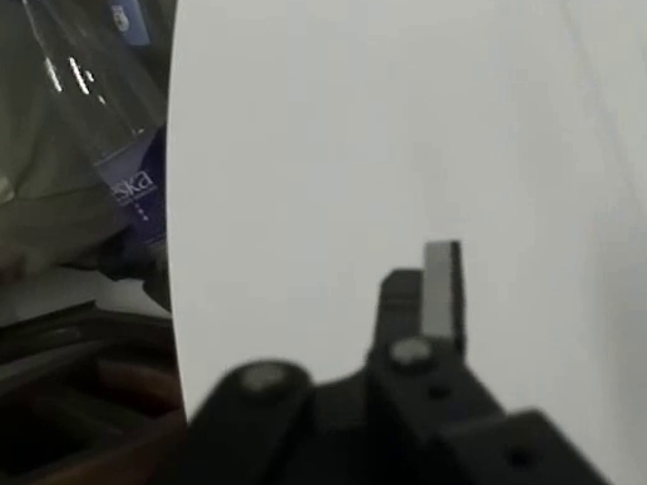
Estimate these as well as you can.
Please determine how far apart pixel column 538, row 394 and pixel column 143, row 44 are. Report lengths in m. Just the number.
0.407

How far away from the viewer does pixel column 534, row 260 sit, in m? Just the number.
0.299

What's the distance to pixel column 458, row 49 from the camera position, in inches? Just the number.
11.8

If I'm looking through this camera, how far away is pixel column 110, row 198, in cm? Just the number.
67.9

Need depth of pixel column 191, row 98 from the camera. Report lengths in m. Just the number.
0.416

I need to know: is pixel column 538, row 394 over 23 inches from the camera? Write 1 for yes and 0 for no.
0

